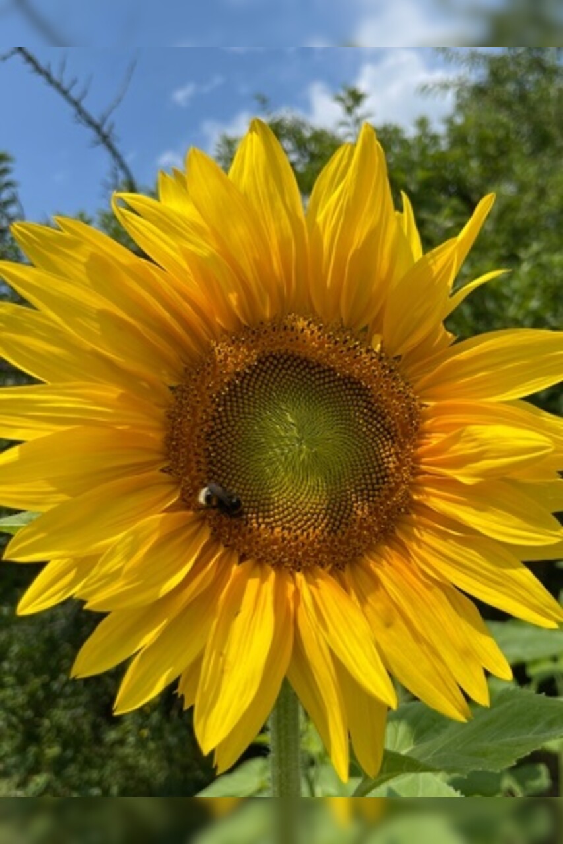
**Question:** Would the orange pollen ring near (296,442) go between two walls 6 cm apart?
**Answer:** No.

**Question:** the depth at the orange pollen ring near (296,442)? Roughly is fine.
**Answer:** Approx. 63 cm.

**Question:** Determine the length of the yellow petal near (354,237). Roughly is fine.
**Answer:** Approx. 8 cm.

